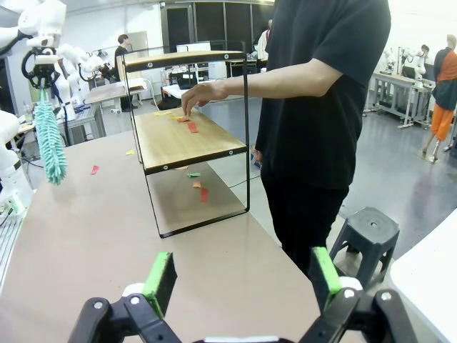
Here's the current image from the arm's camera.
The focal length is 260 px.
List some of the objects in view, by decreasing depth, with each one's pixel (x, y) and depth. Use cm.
1. metal workbench: [393, 91], 409.8 cm
2. metal workbench: [89, 116], 205.0 cm
3. gray plastic stool: [368, 231], 105.9 cm
4. red paper scrap: [204, 194], 65.7 cm

